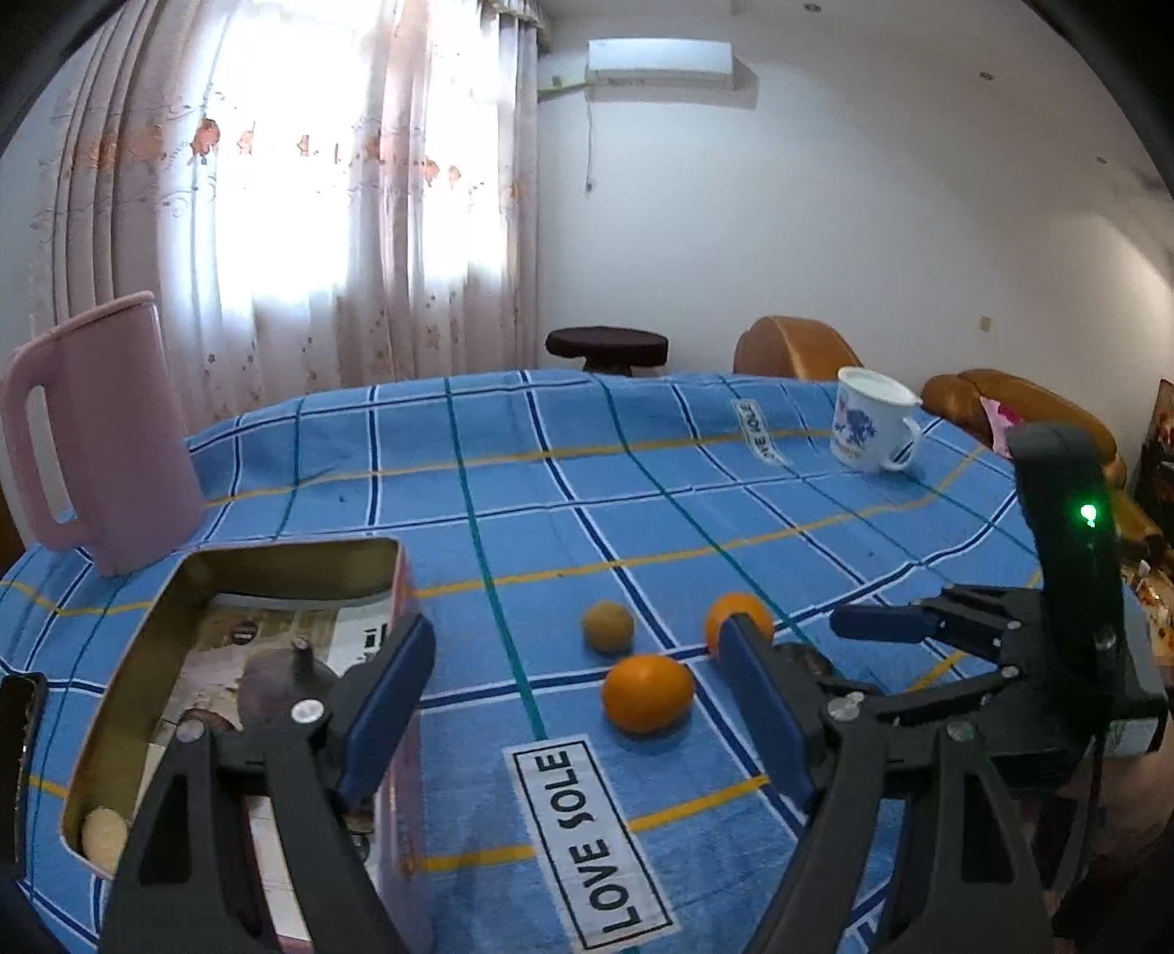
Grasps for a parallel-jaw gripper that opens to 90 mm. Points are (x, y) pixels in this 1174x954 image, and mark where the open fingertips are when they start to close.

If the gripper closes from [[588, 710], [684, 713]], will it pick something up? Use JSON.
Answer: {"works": false, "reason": "misses"}

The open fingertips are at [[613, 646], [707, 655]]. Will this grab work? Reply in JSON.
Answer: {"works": false, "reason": "finger_hits_object"}

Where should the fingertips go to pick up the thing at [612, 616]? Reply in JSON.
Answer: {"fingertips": [[561, 629], [654, 638]]}

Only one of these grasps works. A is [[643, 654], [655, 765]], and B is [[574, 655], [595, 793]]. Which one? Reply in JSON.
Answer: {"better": "A", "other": "slips"}

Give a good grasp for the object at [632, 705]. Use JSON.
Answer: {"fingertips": [[588, 756], [688, 655]]}

